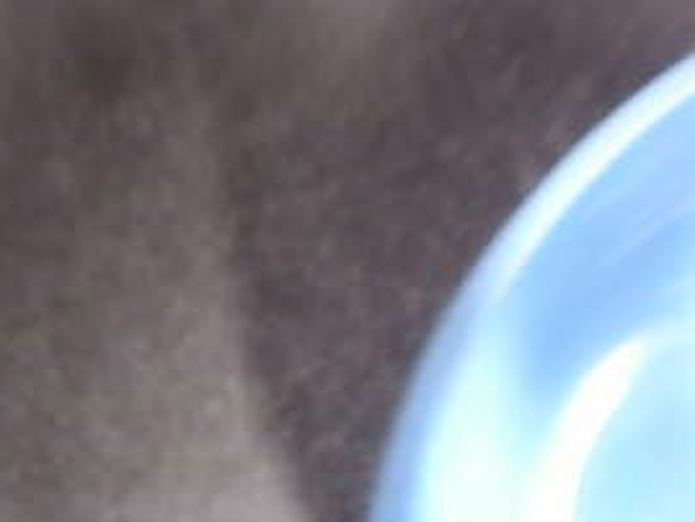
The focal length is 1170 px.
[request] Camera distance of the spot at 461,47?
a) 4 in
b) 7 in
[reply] b
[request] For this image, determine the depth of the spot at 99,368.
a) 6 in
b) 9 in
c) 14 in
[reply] a
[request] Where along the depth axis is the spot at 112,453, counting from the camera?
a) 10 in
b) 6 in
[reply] b
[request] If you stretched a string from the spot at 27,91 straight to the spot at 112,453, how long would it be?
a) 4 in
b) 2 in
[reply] b
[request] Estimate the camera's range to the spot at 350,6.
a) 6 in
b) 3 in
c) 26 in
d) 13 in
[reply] a
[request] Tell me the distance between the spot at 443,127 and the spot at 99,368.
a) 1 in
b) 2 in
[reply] b
